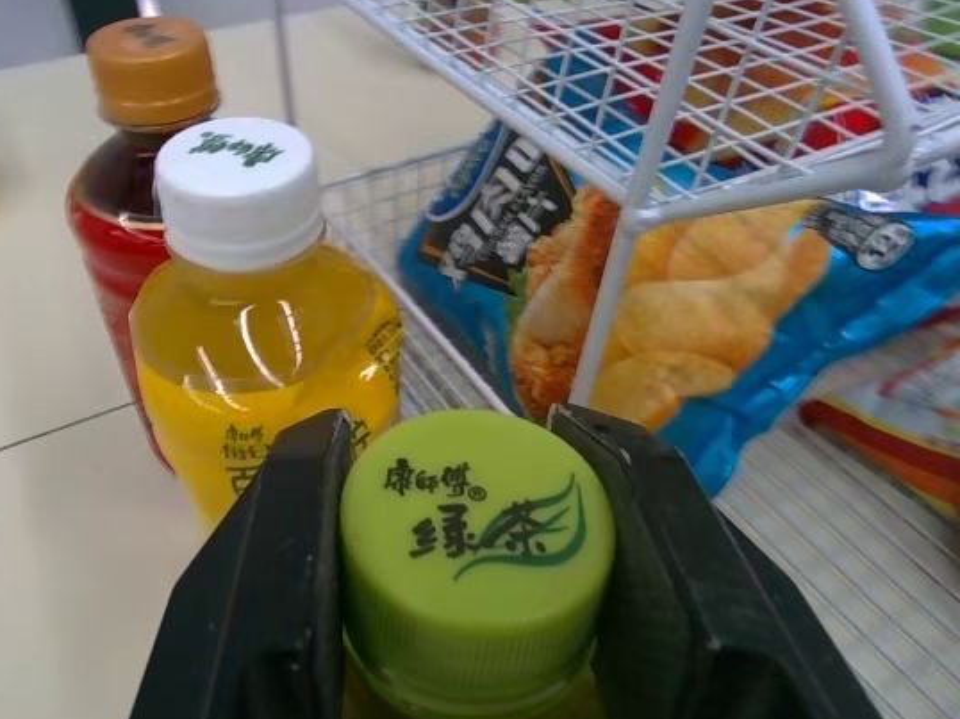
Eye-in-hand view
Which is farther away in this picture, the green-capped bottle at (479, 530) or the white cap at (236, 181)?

the white cap

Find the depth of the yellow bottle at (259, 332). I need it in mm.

roughly 136 mm

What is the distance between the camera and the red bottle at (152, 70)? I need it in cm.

roughly 16.8 cm

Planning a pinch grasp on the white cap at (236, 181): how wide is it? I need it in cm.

roughly 2.9 cm

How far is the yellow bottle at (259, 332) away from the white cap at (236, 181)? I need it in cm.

roughly 3.0 cm

